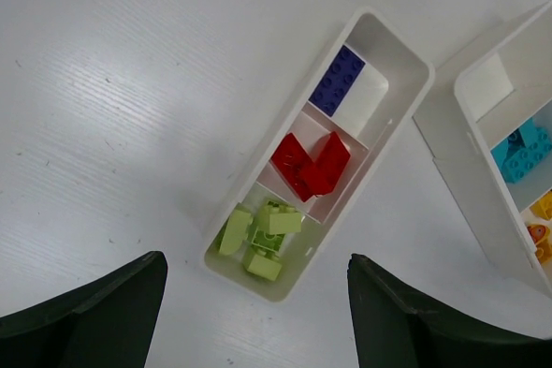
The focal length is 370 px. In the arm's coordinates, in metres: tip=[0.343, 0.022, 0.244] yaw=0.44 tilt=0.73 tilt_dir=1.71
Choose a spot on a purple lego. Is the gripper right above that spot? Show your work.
Purple lego: pixel (338, 79)
Where the gripper would land: (201, 193)
Gap right in the picture ≈ 0.136 m
Gap up in the picture ≈ 0.114 m
Picture right, in the arm's axes = (cos(yaw), sin(yaw)) = (cos(0.44), sin(0.44)) = (0.905, 0.426)
Picture up, in the arm's axes = (-sin(yaw), cos(yaw)) = (-0.426, 0.905)
Move = gap right × picture right + gap up × picture up = 0.136 × (0.905, 0.426) + 0.114 × (-0.426, 0.905) = (0.075, 0.161) m
Target = tip + move = (0.343, 0.022) + (0.075, 0.161) = (0.418, 0.183) m
Distance to move = √(0.075² + 0.161²) = 0.178 m
Lined up (within 0.02 m)? 0.178 ≥ 0.02, so no
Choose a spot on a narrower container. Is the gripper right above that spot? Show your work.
Narrower container: pixel (399, 41)
Where the gripper would land: (201, 193)
Gap right in the picture ≈ 0.168 m
Gap up in the picture ≈ 0.139 m
Picture right, in the arm's axes = (cos(yaw), sin(yaw)) = (cos(0.44), sin(0.44)) = (0.905, 0.426)
Picture up, in the arm's axes = (-sin(yaw), cos(yaw)) = (-0.426, 0.905)
Move = gap right × picture right + gap up × picture up = 0.168 × (0.905, 0.426) + 0.139 × (-0.426, 0.905) = (0.093, 0.197) m
Target = tip + move = (0.343, 0.022) + (0.093, 0.197) = (0.436, 0.219) m
Distance to move = √(0.093² + 0.197²) = 0.218 m
Lined up (within 0.02 m)? 0.218 ≥ 0.02, so no
